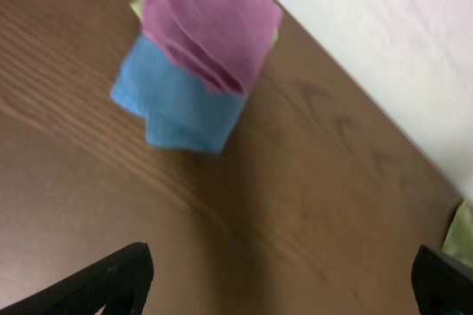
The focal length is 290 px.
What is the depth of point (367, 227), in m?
0.511
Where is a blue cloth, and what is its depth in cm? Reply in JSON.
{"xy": [191, 115], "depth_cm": 31.3}
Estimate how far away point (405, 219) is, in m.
0.576
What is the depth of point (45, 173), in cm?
27.0
